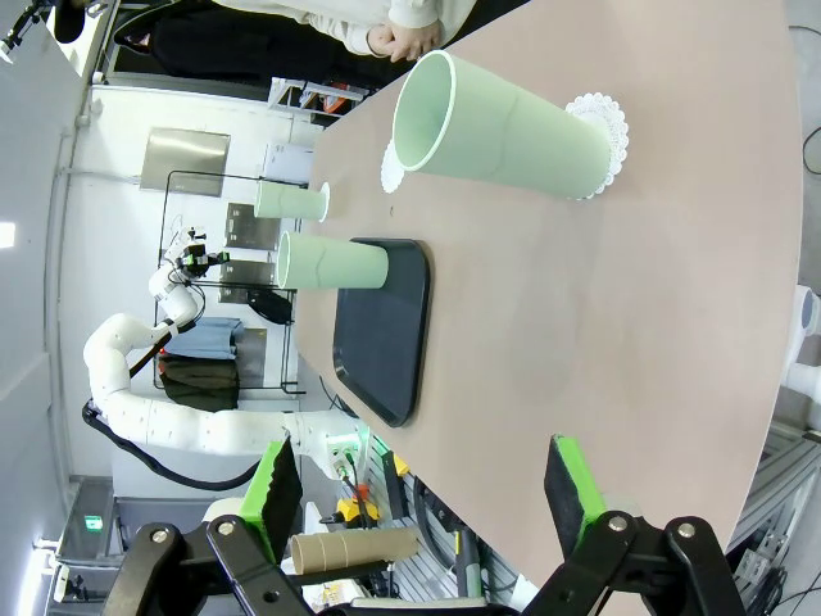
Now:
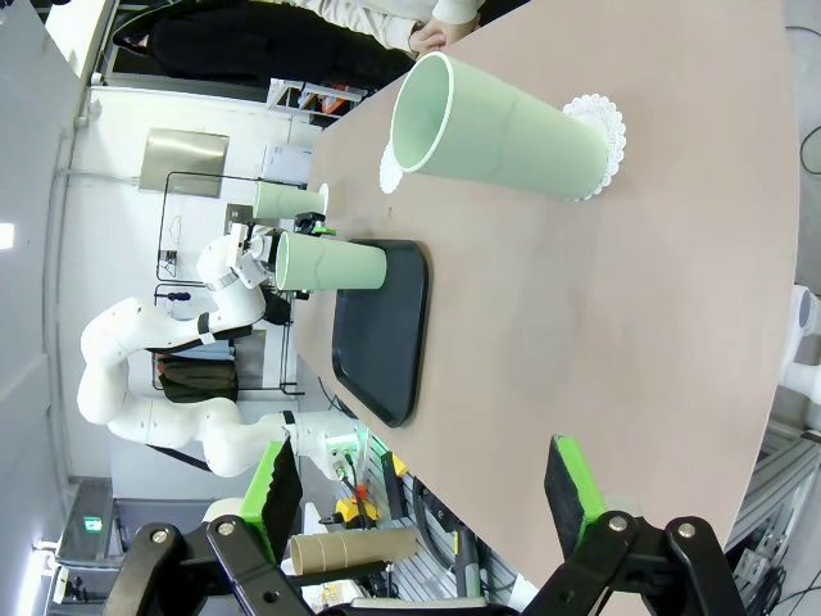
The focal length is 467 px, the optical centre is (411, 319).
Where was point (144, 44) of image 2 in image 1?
[145, 43]
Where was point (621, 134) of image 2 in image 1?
[624, 133]
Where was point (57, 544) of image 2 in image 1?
[57, 543]
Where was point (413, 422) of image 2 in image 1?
[414, 422]
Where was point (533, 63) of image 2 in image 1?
[535, 62]
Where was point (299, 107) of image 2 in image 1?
[300, 106]
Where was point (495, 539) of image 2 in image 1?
[496, 539]
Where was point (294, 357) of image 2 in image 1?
[295, 356]
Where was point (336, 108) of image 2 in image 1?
[338, 107]
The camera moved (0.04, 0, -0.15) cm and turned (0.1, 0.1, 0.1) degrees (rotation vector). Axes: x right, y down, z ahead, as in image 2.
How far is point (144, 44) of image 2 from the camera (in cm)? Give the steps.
Same point in image 1: (145, 43)
Lens distortion: too large to triangulate
Depth by eye ≈ 190.3 cm
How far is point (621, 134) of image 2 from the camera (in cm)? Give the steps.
Same point in image 1: (624, 133)
Lens distortion: too large to triangulate
Depth by eye ≈ 32.9 cm
